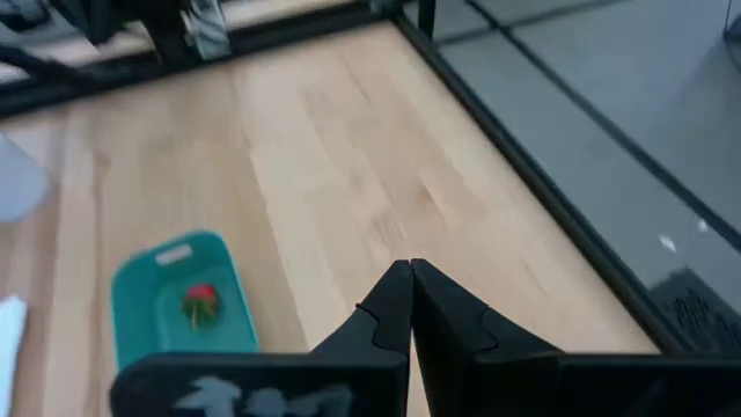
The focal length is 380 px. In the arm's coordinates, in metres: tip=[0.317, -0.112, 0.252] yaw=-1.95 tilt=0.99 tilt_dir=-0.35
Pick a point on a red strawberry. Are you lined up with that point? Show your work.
Red strawberry: pixel (202, 297)
Where the gripper would land if lowered vertically: (399, 412)
Offset right in the picture ≈ -0.189 m
Offset up in the picture ≈ 0.097 m
Picture right, in the arm's axes = (cos(yaw), sin(yaw)) = (cos(-1.95), sin(-1.95)) = (-0.370, -0.929)
Picture up, in the arm's axes = (-sin(yaw), cos(yaw)) = (0.929, -0.370)
Move = offset right * picture right + offset up * picture up = -0.189 * (-0.370, -0.929) + 0.097 * (0.929, -0.370) = (0.160, 0.140) m
Target = tip + move = (0.317, -0.112) + (0.160, 0.140) = (0.477, 0.028) m
Length of the move = sqrt(0.160^2 + 0.140^2) = 0.213 m
Lined up (within 0.02 m)? 0.213 >= 0.02, so no
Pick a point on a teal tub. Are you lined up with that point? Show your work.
Teal tub: pixel (189, 261)
Where the gripper would land if lowered vertically: (399, 412)
Offset right in the picture ≈ -0.213 m
Offset up in the picture ≈ 0.136 m
Picture right, in the arm's axes = (cos(yaw), sin(yaw)) = (cos(-1.95), sin(-1.95)) = (-0.370, -0.929)
Picture up, in the arm's axes = (-sin(yaw), cos(yaw)) = (0.929, -0.370)
Move = offset right * picture right + offset up * picture up = -0.213 * (-0.370, -0.929) + 0.136 * (0.929, -0.370) = (0.205, 0.148) m
Target = tip + move = (0.317, -0.112) + (0.205, 0.148) = (0.522, 0.036) m
Length of the move = sqrt(0.205^2 + 0.148^2) = 0.253 m
Lined up (within 0.02 m)? 0.253 >= 0.02, so no
